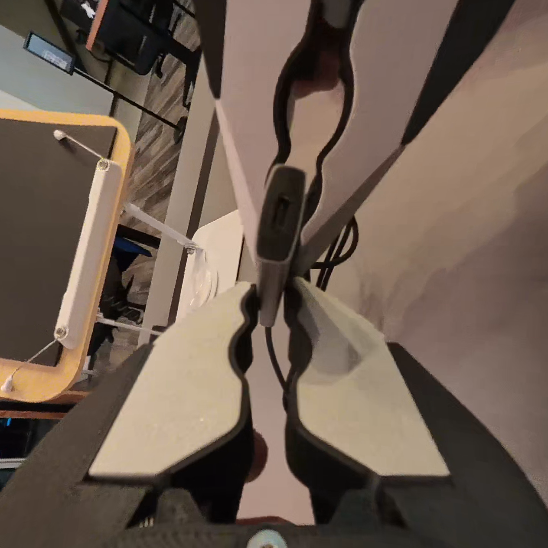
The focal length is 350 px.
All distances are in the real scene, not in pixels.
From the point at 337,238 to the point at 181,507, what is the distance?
27.4 centimetres

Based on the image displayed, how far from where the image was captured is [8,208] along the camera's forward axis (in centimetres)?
41.7

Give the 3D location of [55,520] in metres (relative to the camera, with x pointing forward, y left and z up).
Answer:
(0.052, 0.035, -0.040)

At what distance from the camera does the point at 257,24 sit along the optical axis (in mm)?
112

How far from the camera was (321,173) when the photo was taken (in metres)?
0.12

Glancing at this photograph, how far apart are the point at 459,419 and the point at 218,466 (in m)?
0.05

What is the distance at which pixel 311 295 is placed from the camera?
0.11 metres

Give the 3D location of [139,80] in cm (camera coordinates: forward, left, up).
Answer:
(524.1, 190.0, 265.6)

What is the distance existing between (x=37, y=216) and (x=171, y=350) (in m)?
0.41

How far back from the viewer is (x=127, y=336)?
3089mm

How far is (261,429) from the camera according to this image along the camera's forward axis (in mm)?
338

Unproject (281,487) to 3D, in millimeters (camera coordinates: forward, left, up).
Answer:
(295, -7, -195)

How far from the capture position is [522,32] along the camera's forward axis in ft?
0.83

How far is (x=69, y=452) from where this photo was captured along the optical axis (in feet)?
0.20

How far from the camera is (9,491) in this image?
0.183 feet

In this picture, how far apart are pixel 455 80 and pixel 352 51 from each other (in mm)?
31

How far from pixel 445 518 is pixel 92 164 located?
46.7 centimetres
